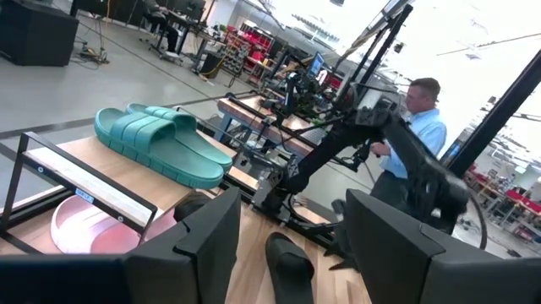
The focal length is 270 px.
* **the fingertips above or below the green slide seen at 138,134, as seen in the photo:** below
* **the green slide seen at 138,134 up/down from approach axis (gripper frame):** down 3 in
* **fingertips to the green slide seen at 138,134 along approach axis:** 14 in
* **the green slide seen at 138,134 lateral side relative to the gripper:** left
